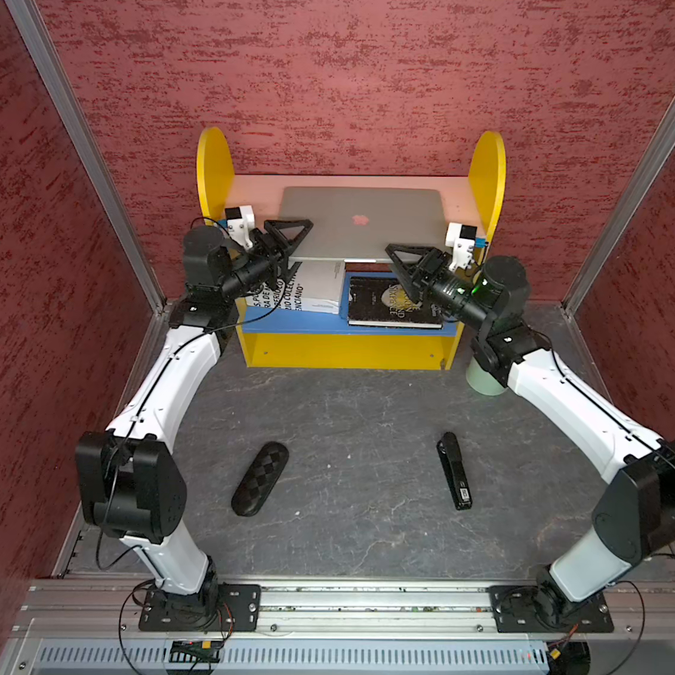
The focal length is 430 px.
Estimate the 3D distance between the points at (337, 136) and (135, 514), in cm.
77.7
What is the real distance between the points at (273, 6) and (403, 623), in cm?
107.4
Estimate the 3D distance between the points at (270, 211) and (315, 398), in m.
0.448
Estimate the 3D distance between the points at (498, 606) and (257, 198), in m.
0.866
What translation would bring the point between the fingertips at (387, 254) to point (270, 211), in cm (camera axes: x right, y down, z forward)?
-21.2, -10.1, 9.7
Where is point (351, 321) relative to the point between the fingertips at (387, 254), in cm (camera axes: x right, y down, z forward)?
-5.6, 9.9, 25.9
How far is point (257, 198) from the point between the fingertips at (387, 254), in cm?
30.5
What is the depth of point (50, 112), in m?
0.828
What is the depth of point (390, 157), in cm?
93.2
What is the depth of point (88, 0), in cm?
72.7
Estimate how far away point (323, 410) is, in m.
1.015
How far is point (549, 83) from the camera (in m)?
0.825
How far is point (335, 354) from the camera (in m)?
1.098
